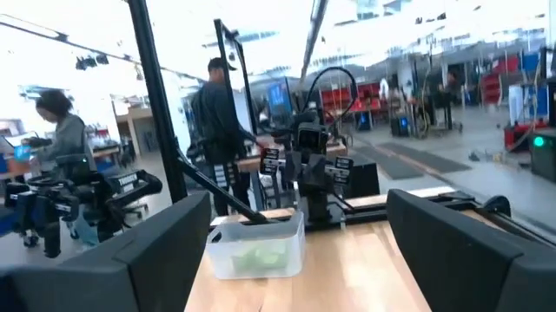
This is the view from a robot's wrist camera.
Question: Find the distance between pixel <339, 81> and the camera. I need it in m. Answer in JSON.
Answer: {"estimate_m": 4.85}

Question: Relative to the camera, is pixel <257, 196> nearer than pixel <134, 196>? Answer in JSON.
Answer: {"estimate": false}

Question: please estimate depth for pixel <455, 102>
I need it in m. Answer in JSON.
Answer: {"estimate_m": 4.89}

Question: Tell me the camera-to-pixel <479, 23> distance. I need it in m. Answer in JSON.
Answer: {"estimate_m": 4.54}

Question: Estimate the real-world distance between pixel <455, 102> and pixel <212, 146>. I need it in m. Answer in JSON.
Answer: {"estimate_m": 4.64}

